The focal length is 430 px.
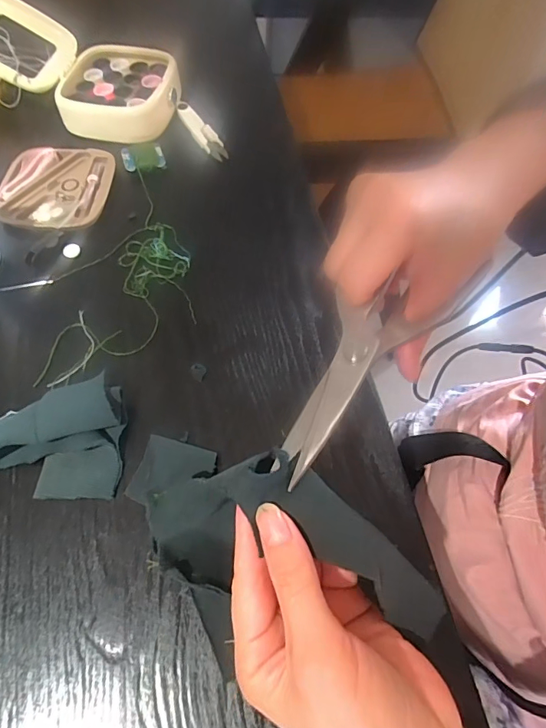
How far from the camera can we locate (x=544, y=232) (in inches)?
11.66

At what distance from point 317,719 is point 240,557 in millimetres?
65

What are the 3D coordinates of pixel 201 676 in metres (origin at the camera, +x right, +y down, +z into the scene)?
(-0.044, 0.187, 0.255)

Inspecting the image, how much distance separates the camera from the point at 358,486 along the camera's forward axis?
308mm

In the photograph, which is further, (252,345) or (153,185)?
(153,185)

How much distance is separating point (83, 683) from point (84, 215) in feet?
1.223

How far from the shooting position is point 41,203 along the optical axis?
40.6 cm

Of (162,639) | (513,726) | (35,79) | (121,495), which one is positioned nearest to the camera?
(162,639)

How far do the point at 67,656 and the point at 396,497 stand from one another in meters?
0.234

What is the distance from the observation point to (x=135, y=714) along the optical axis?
0.243 m

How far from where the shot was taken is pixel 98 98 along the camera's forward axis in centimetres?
44.9

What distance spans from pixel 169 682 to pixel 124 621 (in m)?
0.044

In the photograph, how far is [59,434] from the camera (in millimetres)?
290

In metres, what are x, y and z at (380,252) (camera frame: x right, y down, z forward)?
(0.056, -0.060, 0.233)

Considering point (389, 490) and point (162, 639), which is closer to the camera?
point (162, 639)

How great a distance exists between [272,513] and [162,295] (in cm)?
23.7

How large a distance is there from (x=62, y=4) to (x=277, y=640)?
3.175ft

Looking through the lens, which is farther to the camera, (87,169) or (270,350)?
(87,169)

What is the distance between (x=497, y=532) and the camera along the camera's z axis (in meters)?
0.355

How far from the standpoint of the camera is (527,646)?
335 mm

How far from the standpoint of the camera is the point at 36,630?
0.846 ft

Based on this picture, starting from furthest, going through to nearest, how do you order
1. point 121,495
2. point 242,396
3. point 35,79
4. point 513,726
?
point 35,79
point 513,726
point 242,396
point 121,495

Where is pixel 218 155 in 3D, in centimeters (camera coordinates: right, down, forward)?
(-6.0, -22.4, 45.2)
